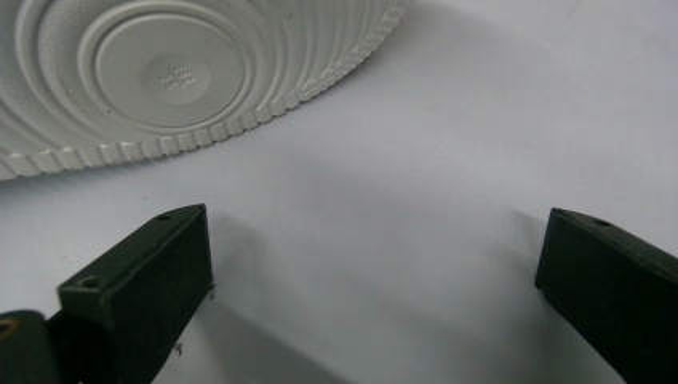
Looking through the camera, the spot at pixel [539, 178] is about 12.5 cm away.
Looking through the camera, the spot at pixel [507, 245] is about 11.5 cm away.
The Euclidean distance from the spot at pixel [507, 245] to the spot at pixel [579, 362] measures 3.7 cm.
From the lens, the spot at pixel [470, 242] is about 11.6 cm away.
The spot at pixel [360, 23] is at a depth of 11.8 cm.
The camera is separated from the spot at pixel [579, 362] by 9.0 cm.
